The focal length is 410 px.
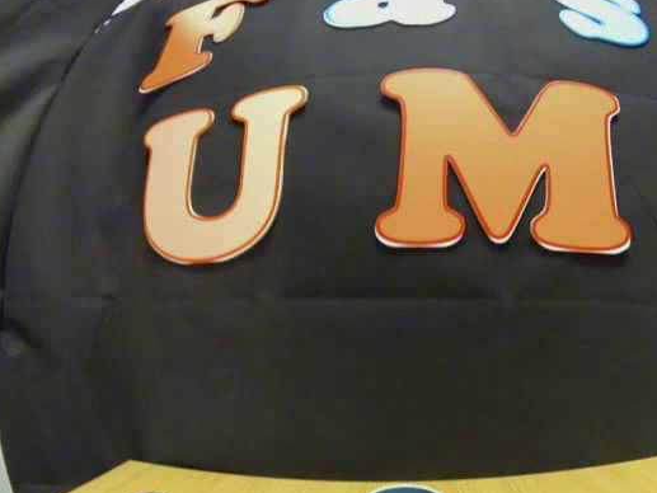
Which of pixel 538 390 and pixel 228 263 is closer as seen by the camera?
pixel 538 390

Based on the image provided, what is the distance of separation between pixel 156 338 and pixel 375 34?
2.252ft

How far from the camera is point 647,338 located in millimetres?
455

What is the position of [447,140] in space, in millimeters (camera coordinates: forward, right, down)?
(557, 162, -181)

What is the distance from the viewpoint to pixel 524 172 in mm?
525

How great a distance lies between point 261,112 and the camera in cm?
64.0

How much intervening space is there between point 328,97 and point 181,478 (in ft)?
2.410

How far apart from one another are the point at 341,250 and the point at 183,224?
10.56 inches

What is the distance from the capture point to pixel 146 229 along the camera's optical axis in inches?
25.73

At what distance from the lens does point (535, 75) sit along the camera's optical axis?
1.844 feet

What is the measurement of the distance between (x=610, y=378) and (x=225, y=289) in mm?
606

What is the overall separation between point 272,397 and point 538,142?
1.924ft

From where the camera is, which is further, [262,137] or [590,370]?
[262,137]

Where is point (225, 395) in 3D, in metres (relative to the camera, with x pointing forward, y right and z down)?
(0.587, -0.171, 0.254)

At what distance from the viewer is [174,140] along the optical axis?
0.671 meters

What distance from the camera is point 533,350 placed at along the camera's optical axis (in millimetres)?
492

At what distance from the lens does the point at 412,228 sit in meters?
0.541

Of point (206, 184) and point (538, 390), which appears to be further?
point (206, 184)

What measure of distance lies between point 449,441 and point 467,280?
10.62 inches

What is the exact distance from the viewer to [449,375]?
514mm

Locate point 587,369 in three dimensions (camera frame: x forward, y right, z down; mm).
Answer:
(471, 371, 188)
